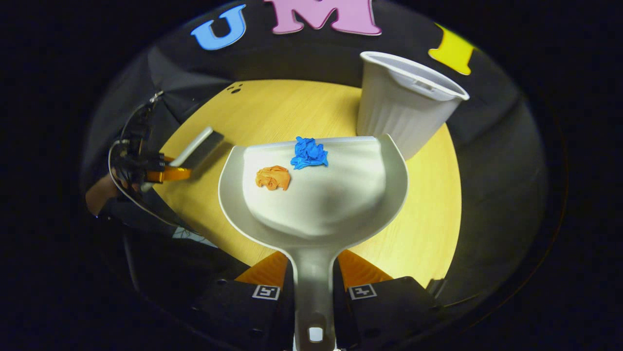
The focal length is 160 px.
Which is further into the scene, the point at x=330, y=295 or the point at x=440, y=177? point at x=440, y=177
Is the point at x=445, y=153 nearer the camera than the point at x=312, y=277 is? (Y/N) N
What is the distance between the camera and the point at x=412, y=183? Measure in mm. 282
